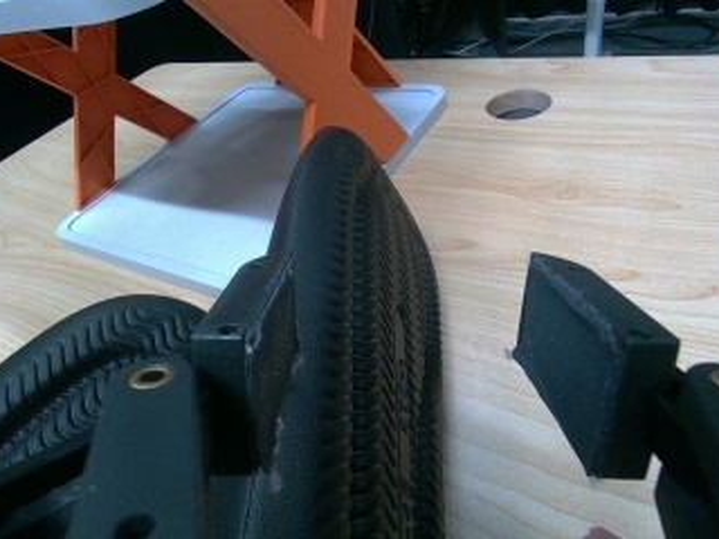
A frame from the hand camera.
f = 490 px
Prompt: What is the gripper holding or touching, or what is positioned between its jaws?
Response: A black item with a ribbed surface, resembling a shoe, is between its jaws

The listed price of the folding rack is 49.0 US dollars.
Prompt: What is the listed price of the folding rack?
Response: The listed price of the folding rack is 49.0 US dollars.

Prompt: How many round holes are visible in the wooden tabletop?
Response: One hole

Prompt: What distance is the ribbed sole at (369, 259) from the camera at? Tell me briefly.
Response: Roughly 178 mm from the viewpoint.

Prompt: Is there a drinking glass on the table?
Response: No

